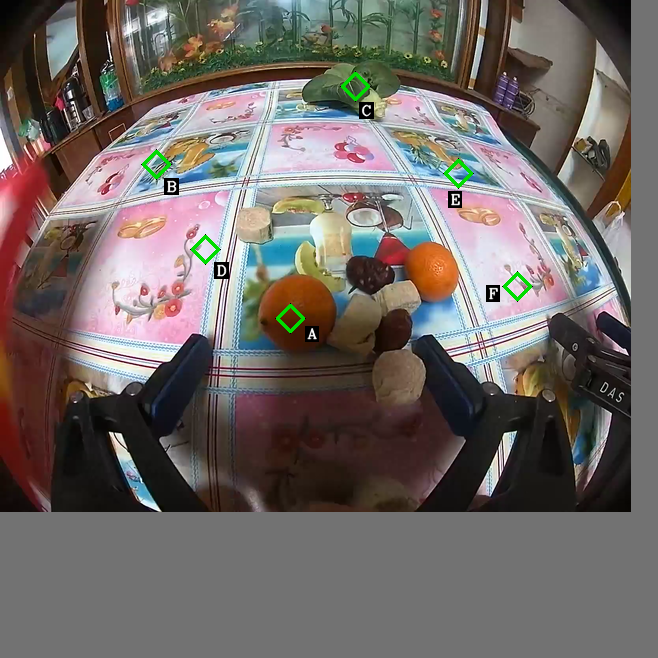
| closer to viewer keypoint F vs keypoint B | Keypoint F |
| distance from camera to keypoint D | 0.147 m |
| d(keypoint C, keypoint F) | 0.302 m |
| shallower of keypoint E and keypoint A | Keypoint A |
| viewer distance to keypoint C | 0.259 m |
